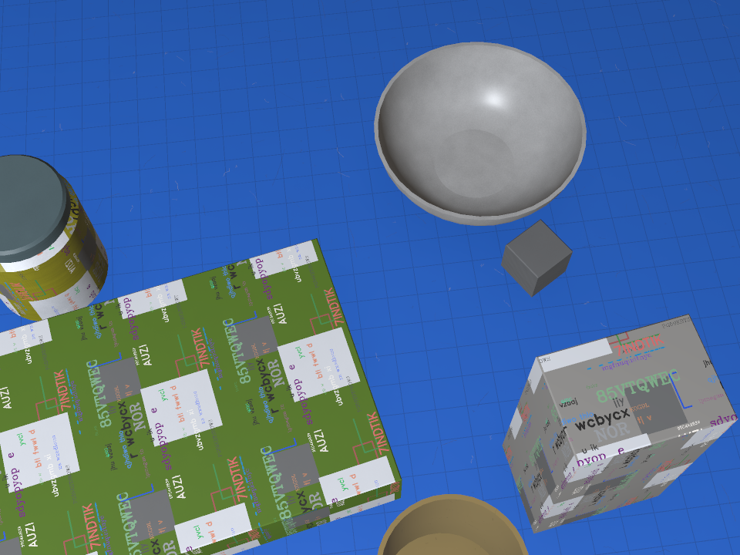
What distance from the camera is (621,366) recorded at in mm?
558

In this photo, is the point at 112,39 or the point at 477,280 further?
the point at 112,39

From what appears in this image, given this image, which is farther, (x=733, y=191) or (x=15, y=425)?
(x=733, y=191)

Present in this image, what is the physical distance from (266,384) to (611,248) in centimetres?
29.0

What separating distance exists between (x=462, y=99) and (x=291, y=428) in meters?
0.32

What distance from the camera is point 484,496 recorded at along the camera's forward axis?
0.70 m

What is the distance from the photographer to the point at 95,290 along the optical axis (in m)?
0.76

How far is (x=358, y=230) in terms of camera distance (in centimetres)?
79.4

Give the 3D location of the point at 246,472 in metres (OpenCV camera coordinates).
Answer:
(-0.080, 0.126, 0.661)

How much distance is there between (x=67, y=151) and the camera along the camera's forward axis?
2.716 ft

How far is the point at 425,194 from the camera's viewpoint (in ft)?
2.60

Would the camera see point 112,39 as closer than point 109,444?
No

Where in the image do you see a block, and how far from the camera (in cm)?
(536, 257), 74.4 cm

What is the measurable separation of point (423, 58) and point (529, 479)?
1.106 feet

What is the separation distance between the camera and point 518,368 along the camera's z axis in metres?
0.74

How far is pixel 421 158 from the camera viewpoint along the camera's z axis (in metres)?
0.81

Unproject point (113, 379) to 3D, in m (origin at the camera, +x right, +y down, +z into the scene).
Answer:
(-0.173, 0.069, 0.689)

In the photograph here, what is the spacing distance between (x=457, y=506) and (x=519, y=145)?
0.33 m
